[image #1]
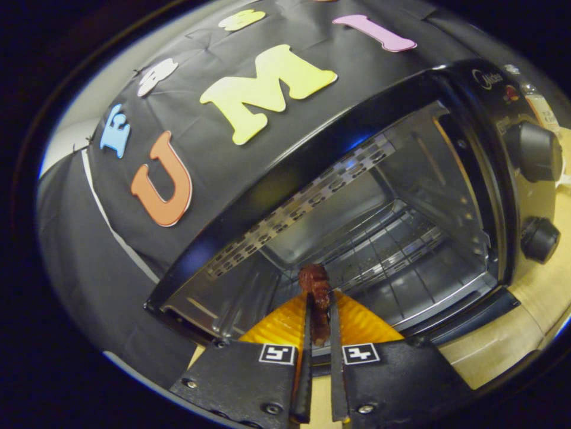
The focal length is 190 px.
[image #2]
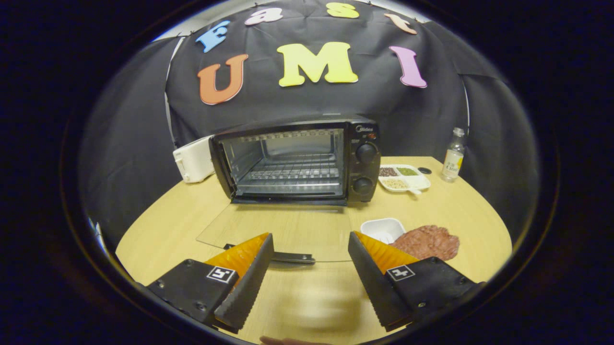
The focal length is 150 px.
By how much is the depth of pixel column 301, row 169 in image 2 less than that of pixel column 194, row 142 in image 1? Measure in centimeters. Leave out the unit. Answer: 7.9
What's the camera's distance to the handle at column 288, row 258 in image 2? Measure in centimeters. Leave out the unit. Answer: 18.0
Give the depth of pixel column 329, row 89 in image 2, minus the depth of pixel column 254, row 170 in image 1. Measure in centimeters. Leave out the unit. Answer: 7.5
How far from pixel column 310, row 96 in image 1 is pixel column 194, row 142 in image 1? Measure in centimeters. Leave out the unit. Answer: 37.3
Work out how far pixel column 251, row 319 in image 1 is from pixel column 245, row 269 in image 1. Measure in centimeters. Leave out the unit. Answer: 8.4
